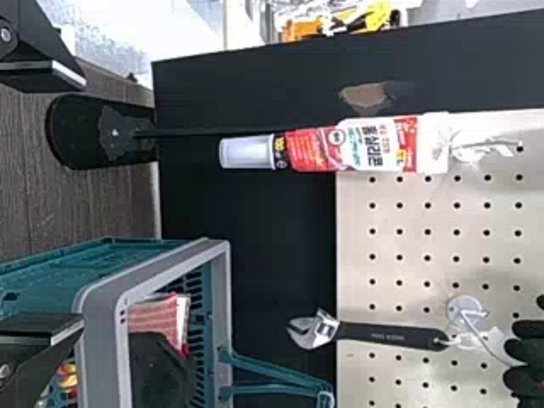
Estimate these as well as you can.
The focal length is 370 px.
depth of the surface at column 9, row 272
around 0.280 metres
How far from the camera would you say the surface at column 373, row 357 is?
around 0.448 metres
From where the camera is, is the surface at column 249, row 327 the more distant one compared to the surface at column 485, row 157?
yes
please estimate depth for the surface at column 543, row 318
around 0.394 metres
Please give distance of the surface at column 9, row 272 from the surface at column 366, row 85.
around 0.426 metres
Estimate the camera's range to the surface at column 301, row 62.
around 0.482 metres
